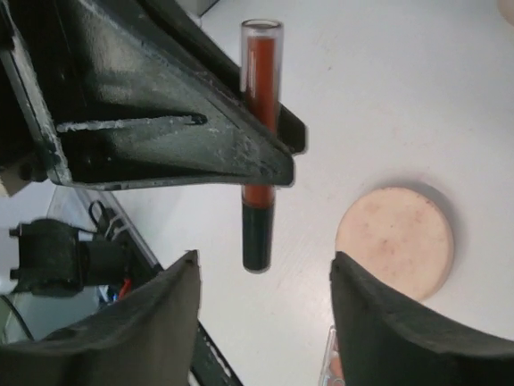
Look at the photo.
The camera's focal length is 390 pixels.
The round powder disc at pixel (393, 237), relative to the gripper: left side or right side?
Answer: Right, that's it.
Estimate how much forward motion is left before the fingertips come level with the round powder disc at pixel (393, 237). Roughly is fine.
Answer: 3 inches more.
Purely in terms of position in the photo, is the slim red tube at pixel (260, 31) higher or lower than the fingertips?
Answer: The slim red tube at pixel (260, 31) is higher in the photo.
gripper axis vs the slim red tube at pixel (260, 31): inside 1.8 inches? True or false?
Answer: false
